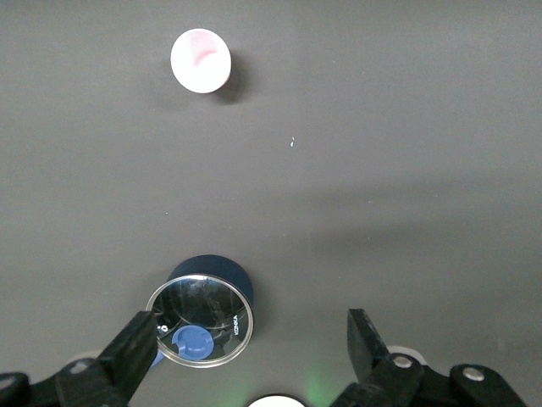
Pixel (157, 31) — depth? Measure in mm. 478 mm
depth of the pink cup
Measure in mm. 468 mm
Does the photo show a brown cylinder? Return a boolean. false
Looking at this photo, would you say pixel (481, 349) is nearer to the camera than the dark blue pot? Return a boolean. false
